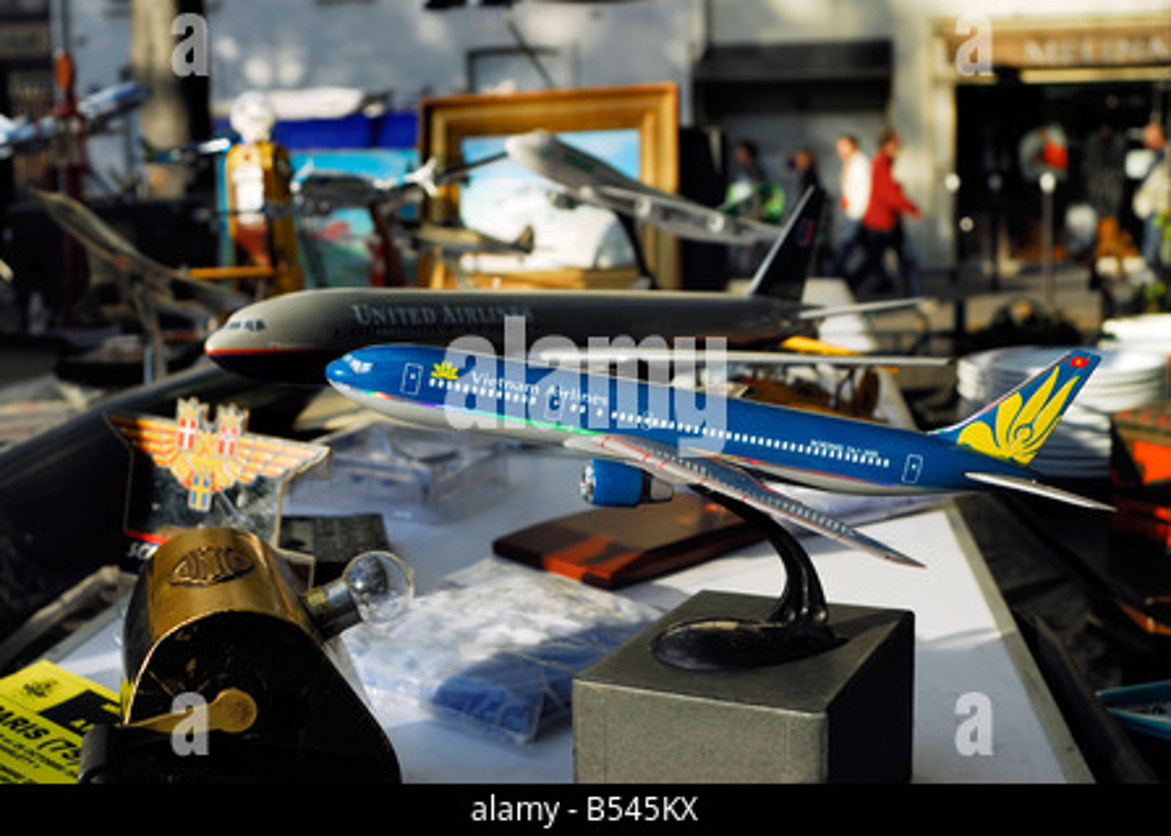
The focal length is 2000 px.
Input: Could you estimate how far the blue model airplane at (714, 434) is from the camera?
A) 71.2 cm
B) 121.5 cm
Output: B
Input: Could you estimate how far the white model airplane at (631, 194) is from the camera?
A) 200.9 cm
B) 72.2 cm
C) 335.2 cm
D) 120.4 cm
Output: A
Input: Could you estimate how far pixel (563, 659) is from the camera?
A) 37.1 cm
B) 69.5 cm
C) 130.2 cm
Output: C
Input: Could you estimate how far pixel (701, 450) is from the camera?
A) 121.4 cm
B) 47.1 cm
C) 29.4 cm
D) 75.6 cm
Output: A
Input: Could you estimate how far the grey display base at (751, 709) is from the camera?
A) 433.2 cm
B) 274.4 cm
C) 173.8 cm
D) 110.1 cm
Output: D
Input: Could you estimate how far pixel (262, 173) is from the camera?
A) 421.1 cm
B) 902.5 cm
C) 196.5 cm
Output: C
